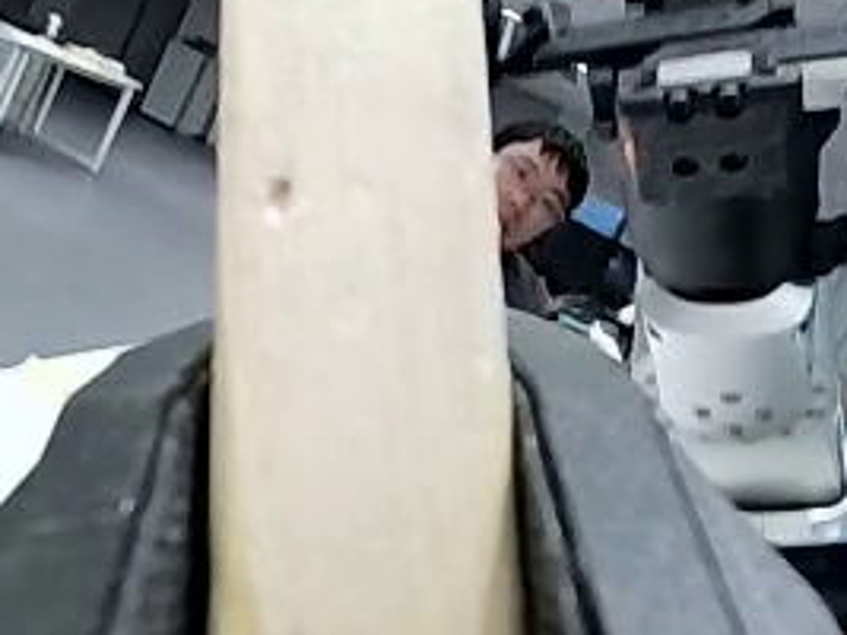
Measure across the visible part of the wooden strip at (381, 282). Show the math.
Real size ≈ 2.1 cm
Endpoints: (220, 282), (496, 282)
Apparent size = 496 - 220 = 276 px
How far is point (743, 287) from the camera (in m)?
0.302
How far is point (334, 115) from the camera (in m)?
0.077
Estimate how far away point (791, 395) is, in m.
0.318
